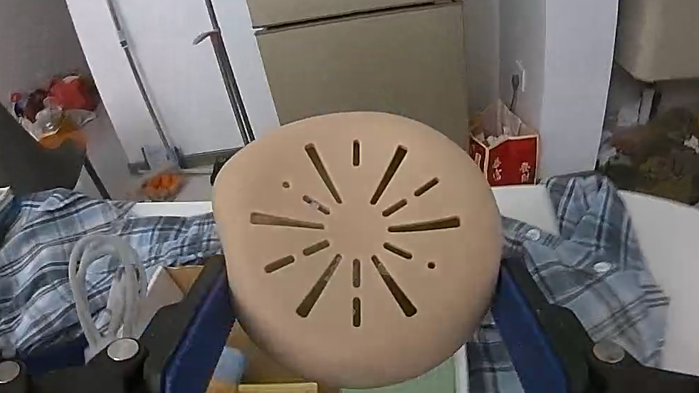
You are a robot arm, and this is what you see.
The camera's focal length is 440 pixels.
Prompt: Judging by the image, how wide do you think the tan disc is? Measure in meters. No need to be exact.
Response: 0.07

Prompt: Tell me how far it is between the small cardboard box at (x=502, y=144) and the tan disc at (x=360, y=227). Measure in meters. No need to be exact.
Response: 1.27

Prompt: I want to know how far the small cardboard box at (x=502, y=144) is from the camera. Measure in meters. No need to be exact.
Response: 1.31

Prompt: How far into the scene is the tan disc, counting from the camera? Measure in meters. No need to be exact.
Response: 0.11

